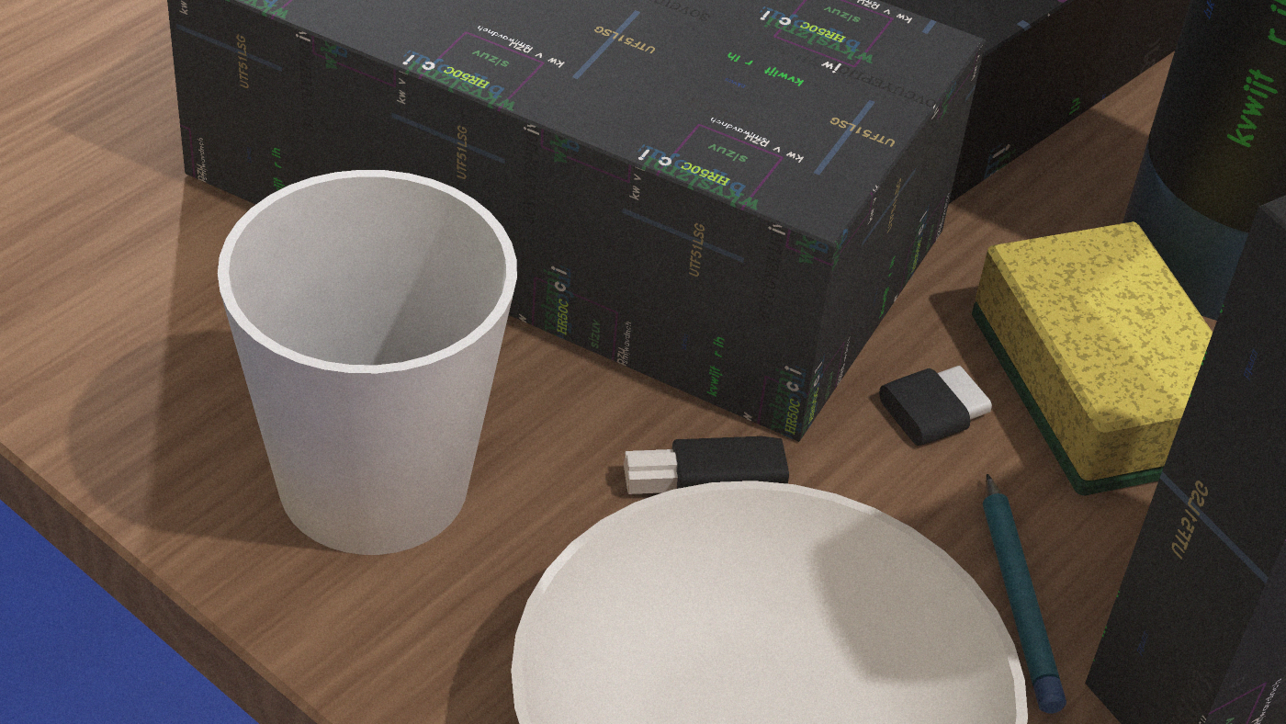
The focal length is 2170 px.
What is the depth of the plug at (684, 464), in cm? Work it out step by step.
Actual size ≈ 4.9 cm
Opposite edges: (625, 469), (785, 457)
Size in pixels = √((785 - 625)² + (469 - 457)²) = 160 px
Depth = focal length × actual size / size in pixels = 2170 × 4.9 / 160 = 66.5 cm
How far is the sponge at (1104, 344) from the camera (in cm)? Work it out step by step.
Actual size ≈ 6.2 cm
Opposite edges: (1019, 395), (1187, 297)
Size in pixels = √((1187 - 1019)² + (395 - 297)²) = 194 px
Depth = focal length × actual size / size in pixels = 2170 × 6.2 / 194 = 69.4 cm
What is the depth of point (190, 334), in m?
0.70
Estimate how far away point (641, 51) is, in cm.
67.9
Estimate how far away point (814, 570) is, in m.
0.63
